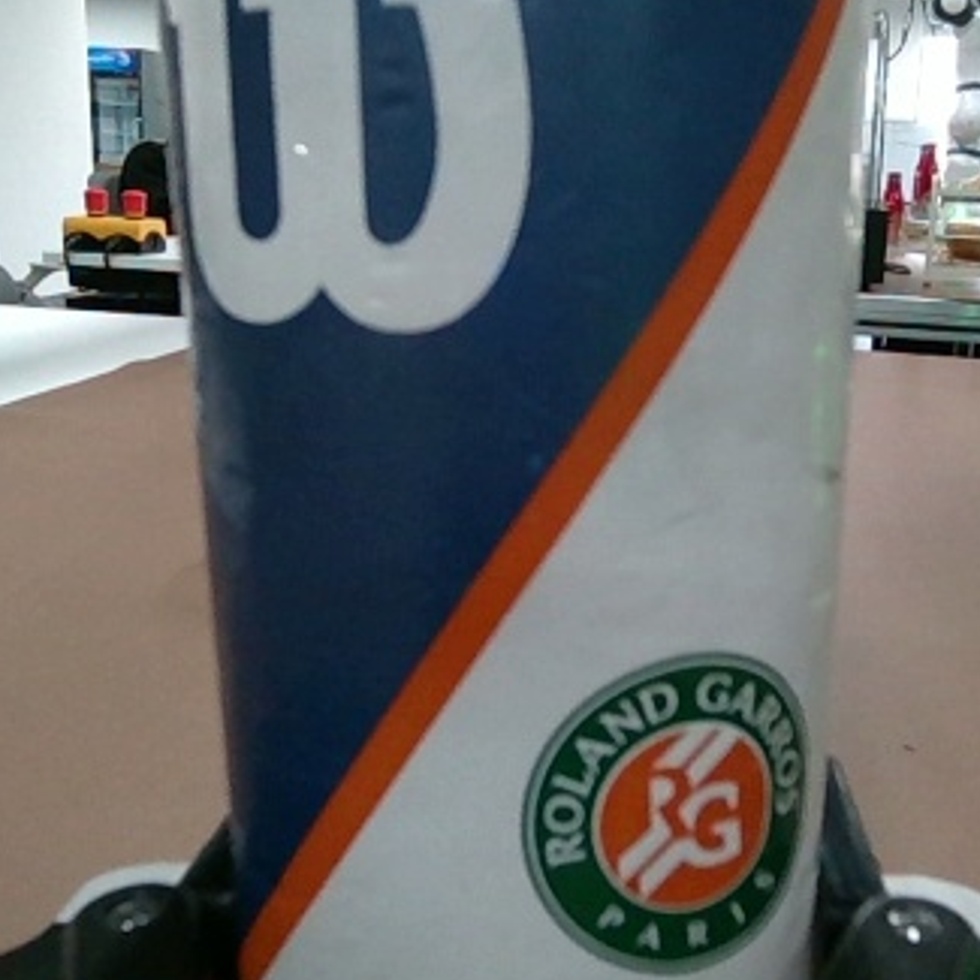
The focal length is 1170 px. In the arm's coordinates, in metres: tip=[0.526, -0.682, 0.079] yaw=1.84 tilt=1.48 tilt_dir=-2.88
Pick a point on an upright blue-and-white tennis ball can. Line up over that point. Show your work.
Upright blue-and-white tennis ball can: pixel (526, 423)
Going straight down, the gripper lands: below the picture
Error right in the picture ≈ -0.001 m
Error up in the picture ≈ -0.059 m, after correcting for the viewing angle (in raw pixels, the point is above the landing spot)
Picture right, in the arm's axes = (cos(yaw), sin(yaw)) = (cos(1.84), sin(1.84)) = (-0.266, 0.964)
Picture up, in the arm's axes = (-sin(yaw), cos(yaw)) = (-0.964, -0.266)
Move = error right × picture right + error up × picture up = -0.001 × (-0.266, 0.964) + (-0.059) × (-0.964, -0.266) = (0.057, 0.015) m
Goal = tip + move = (0.526, -0.682) + (0.057, 0.015) = (0.583, -0.667) m
Length of the move = √(0.057² + 0.015²) = 0.059 m
Lined up before moving (within 0.02 m)? 0.059 ≥ 0.02, so no
